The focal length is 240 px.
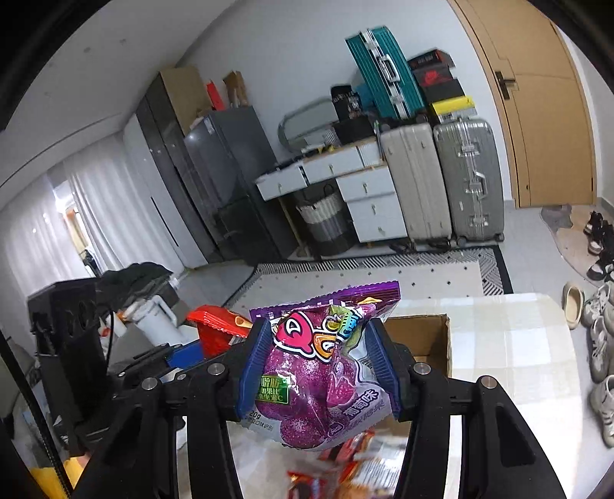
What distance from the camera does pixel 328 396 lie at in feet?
0.279

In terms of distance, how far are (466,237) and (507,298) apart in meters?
1.117

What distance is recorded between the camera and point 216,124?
1499 millimetres

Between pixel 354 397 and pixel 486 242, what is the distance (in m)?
1.594

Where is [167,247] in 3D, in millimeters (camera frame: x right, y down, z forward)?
(-2154, -272, 2869)

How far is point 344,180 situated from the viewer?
145.1 centimetres

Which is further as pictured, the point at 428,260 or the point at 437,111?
the point at 428,260

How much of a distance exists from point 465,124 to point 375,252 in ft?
3.523

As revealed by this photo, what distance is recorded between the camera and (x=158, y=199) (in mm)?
2542

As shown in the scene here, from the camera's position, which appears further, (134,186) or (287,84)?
(134,186)

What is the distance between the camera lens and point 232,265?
2.566 meters

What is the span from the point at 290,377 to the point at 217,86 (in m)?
2.680

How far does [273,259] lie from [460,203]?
5.286 feet

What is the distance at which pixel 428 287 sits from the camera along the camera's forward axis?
46.81 inches

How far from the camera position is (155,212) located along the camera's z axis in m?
2.679

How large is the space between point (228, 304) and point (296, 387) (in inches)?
75.75

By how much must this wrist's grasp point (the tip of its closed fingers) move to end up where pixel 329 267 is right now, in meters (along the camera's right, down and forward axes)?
(0.077, -0.027, 1.623)

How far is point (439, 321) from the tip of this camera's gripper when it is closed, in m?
0.256

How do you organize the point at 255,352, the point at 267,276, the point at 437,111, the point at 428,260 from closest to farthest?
the point at 255,352, the point at 437,111, the point at 428,260, the point at 267,276

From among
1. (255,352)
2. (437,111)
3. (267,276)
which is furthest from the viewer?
(267,276)

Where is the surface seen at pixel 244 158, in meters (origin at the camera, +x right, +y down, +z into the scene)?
(-0.615, -0.892, 1.740)

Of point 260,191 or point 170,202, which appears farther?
point 170,202

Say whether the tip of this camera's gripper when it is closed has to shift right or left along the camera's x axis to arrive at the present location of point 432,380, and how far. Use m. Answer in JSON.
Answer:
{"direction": "right", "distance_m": 0.035}

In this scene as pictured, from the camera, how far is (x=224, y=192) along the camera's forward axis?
193.2 centimetres

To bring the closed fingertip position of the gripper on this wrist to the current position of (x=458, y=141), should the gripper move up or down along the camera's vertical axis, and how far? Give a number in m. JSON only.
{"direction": "up", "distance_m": 0.715}

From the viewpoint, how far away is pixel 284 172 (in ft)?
5.105

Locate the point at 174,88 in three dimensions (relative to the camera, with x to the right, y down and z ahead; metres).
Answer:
(-1.471, -1.816, 1.536)
